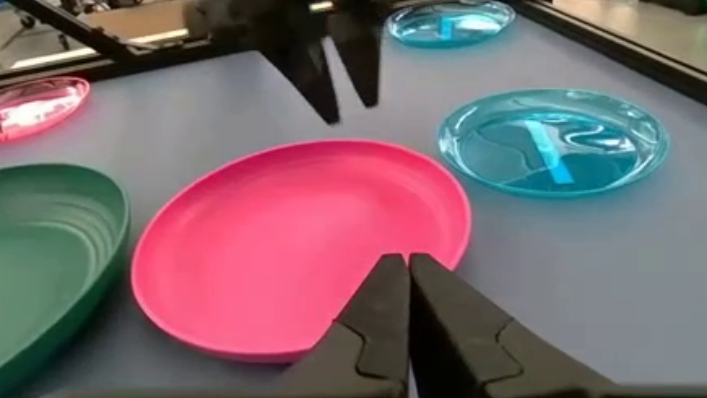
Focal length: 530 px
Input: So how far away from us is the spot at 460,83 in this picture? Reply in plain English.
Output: From the viewpoint of this photo, the spot at 460,83 is 51.8 centimetres away.
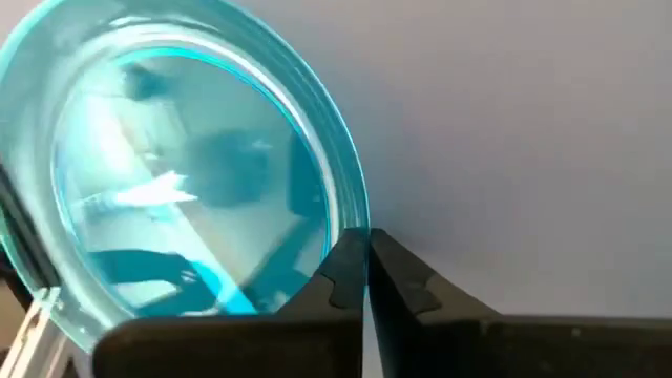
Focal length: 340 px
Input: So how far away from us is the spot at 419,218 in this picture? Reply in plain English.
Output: From the viewpoint of this photo, the spot at 419,218 is 10.8 centimetres away.
